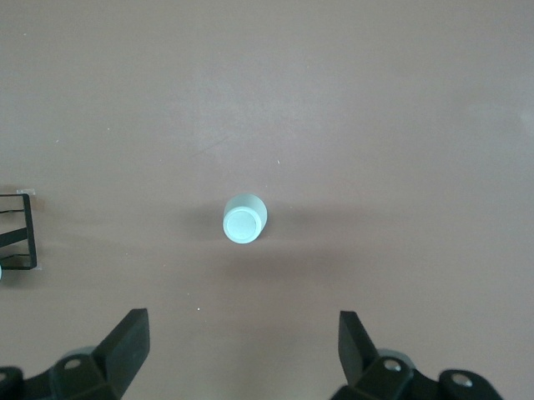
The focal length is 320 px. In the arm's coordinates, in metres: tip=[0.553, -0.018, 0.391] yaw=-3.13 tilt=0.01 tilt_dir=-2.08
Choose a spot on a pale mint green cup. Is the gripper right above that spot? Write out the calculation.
Pale mint green cup: pixel (244, 218)
Spot straight below the gripper: (258, 219)
Error right in the picture ≈ -0.022 m
Error up in the picture ≈ 0.001 m
Picture right, in the arm's axes = (cos(yaw), sin(yaw)) = (cos(-3.13), sin(-3.13)) = (-1.000, -0.012)
Picture up, in the arm's axes = (-sin(yaw), cos(yaw)) = (0.012, -1.000)
Move = error right × picture right + error up × picture up = -0.022 × (-1.000, -0.012) + 0.001 × (0.012, -1.000) = (0.022, -0.001) m
New position = tip + move = (0.553, -0.018) + (0.022, -0.001) = (0.575, -0.019) m
Distance to move = √(0.022² + (-0.001)²) = 0.022 m
Lined up (within 0.02 m)? 0.022 ≥ 0.02, so no
